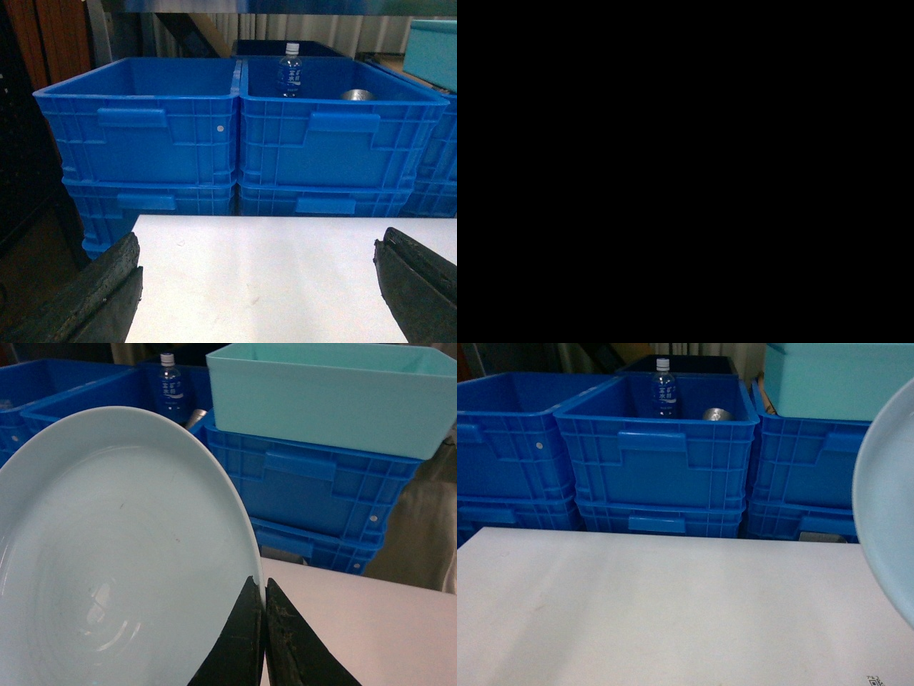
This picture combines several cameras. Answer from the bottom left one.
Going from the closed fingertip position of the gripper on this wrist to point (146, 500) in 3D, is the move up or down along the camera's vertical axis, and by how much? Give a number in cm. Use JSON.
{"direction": "up", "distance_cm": 3.2}

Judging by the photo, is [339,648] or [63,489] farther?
[339,648]

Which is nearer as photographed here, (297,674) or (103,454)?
(297,674)

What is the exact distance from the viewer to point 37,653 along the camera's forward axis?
13.6 centimetres

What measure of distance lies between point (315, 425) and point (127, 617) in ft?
1.128

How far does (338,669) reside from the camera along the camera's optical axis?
63 millimetres

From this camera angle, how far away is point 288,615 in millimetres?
78

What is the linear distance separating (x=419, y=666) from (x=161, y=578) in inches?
16.30

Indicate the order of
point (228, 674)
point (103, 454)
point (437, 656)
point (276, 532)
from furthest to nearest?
point (276, 532)
point (437, 656)
point (103, 454)
point (228, 674)

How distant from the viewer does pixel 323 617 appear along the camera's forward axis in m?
0.429

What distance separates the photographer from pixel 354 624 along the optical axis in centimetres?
42.3

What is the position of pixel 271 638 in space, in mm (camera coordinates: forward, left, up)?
(80, -11, -33)

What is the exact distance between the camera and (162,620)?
0.121 metres

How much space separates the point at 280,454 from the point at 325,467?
66 mm

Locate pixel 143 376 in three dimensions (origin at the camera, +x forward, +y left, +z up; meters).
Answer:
(0.777, 0.246, 0.393)

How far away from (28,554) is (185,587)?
0.313ft

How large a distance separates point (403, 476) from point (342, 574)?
7.40 inches

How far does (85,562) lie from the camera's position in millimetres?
144

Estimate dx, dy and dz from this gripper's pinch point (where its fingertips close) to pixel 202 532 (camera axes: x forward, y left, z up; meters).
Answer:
(0.019, 0.022, 0.018)

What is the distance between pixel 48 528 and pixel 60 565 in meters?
0.022

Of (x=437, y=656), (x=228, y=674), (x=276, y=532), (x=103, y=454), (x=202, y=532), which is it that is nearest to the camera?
(x=228, y=674)

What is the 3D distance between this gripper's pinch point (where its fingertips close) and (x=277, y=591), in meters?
0.014

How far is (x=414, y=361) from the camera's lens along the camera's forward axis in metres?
0.499

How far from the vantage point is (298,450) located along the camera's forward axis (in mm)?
414

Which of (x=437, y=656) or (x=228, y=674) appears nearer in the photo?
(x=228, y=674)

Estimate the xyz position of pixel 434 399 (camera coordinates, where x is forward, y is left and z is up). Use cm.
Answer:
(32.7, -23.1, 13.9)

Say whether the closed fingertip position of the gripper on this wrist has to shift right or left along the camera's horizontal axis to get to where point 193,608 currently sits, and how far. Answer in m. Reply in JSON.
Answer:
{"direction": "left", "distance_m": 0.025}
